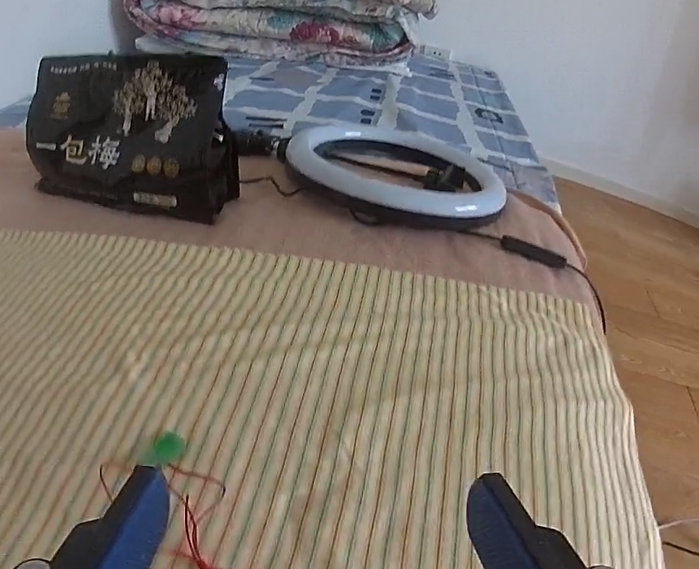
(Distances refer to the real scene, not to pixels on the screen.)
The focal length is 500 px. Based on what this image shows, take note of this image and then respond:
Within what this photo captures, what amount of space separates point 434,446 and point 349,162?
390 mm

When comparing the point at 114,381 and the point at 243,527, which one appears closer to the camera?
the point at 243,527

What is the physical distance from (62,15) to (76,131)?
2.420 feet

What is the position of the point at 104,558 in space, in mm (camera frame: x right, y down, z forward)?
(-39, 43, 64)

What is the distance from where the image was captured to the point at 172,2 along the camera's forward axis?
3.448ft

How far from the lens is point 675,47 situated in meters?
1.29

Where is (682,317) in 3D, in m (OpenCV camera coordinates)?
(0.869, 0.059, 1.089)

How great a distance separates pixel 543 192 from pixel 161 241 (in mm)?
508

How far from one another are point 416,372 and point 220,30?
1080 millimetres

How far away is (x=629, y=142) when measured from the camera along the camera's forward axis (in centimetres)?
153.4

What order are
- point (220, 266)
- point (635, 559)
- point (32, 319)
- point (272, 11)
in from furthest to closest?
point (272, 11) > point (220, 266) > point (32, 319) > point (635, 559)

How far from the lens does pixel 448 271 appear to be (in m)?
0.44

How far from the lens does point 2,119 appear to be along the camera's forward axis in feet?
2.35

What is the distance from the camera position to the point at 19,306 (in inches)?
12.84

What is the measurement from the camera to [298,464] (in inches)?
10.23

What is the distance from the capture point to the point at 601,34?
53.03 inches

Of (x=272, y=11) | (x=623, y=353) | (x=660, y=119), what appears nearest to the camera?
(x=623, y=353)

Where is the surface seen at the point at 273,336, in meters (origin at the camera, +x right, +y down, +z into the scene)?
(-0.052, 0.035, 0.334)

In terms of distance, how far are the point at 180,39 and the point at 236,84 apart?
37.1 cm

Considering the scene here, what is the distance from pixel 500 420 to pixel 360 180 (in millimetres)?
268

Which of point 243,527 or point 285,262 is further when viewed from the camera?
point 285,262

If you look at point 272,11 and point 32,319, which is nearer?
point 32,319

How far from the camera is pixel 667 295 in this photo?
1158 mm
